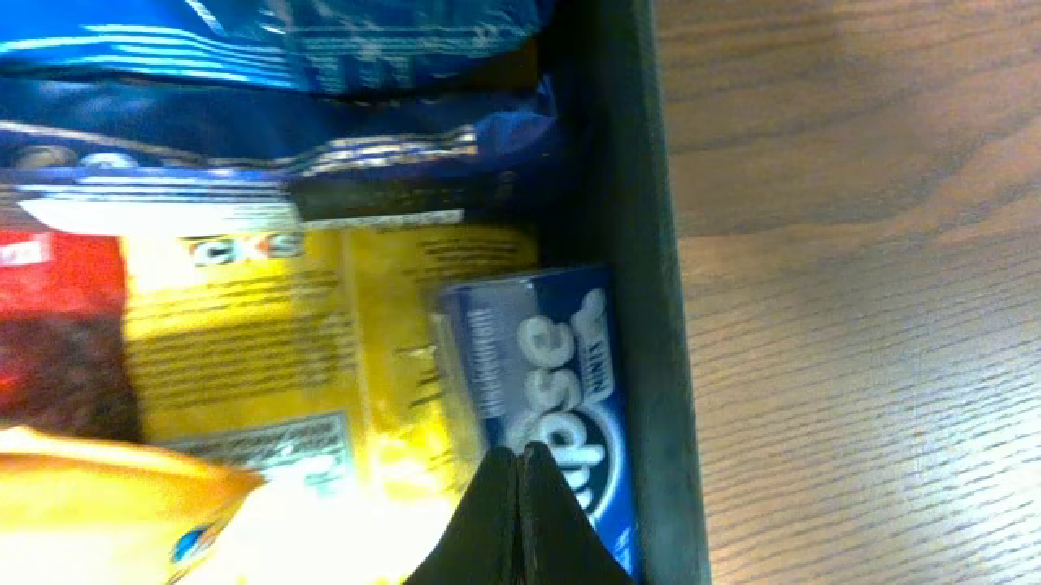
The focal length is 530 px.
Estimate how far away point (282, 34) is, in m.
0.10
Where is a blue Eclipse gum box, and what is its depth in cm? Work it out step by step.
Pixel: (529, 322)
Endpoints: (486, 433), (621, 418)
Span in the image = √((621 − 486)² + (433 − 418)²) = 136 px
Actual span ≈ 2.7 cm
Distance = focal length × actual span / span in the image = 530 × 2.7 / 136 = 10.5 cm
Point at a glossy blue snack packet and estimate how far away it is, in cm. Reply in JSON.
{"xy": [301, 46], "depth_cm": 10.4}
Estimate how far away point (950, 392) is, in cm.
19.6
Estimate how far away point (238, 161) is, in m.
0.10
